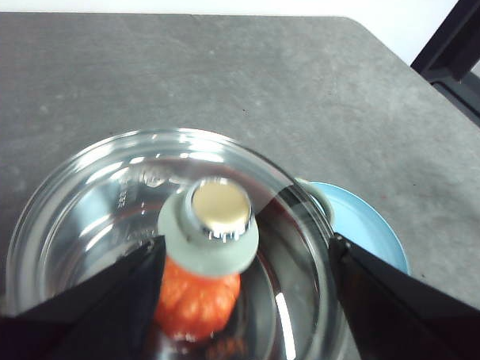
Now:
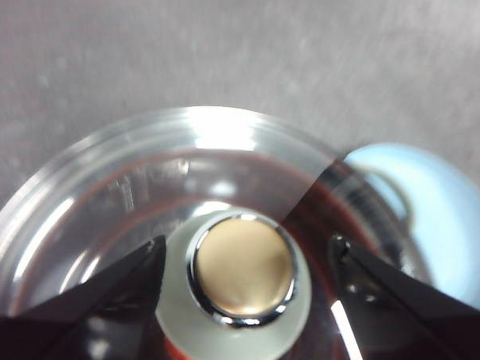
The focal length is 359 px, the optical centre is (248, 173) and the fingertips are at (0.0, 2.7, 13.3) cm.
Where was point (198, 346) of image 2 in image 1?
[191, 258]
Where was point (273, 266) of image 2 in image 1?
[237, 205]
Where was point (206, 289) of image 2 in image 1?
[199, 215]
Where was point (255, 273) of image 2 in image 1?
[227, 208]
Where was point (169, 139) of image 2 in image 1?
[160, 150]
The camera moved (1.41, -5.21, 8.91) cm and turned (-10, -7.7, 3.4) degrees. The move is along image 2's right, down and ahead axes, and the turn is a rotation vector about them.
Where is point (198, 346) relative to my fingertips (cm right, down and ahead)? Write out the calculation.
Match in image 1: (191, 258)
Lens distortion: small
Without the rotation = (191, 258) rotated by (10, 7.7, -3.4) degrees = (244, 195)
Disparity in y = 195 - 346 = -151 px
Pixels from centre = 195 - 173 = 22 px
Depth = (focal length * move down - pixels from centre * move ahead) / disparity = (359 * (-5.21) - 22 * 8.91) / (-151) = (-1870.39 - 196.02) / (-151) = -2066.41 / (-151) = 13.7 cm
Right of the camera = (x - centre x) * depth / focal length = (198 - 248) * 13.7 / 359 = -1.9 cm
Down from the camera = (y - centre y) * depth / focal length = (346 - 173) * 13.7 / 359 = 6.6 cm
Offset = (right, down, depth) - fingertips = (-1.9, 6.6, 13.7) - (0.0, 2.7, 13.3) = (-1.9, 3.9, 0.4) cm
If I closed now, would that point be between the fingertips? no
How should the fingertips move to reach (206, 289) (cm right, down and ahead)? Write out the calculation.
Match in image 1: (199, 215)
Lens distortion: small
Without the rotation = (199, 215) rotated by (10, 7.7, -3.4) degrees = (248, 153)
Disparity in y = 153 - 289 = -136 px
Pixels from centre = 153 - 173 = -20 px
Depth = (focal length * move down - pixels from centre * move ahead) / disparity = (359 * (-5.21) - (-20) * 8.91) / (-136) = (-1870.39 - (-178.2)) / (-136) = -1692.19 / (-136) = 12.4 cm
Right of the camera = (x - centre x) * depth / focal length = (206 - 248) * 12.4 / 359 = -1.5 cm
Down from the camera = (y - centre y) * depth / focal length = (289 - 173) * 12.4 / 359 = 4.0 cm
Offset = (right, down, depth) - fingertips = (-1.5, 4.0, 12.4) - (0.0, 2.7, 13.3) = (-1.5, 1.3, -0.9) cm
If I closed now, would that point be between the fingertips? yes
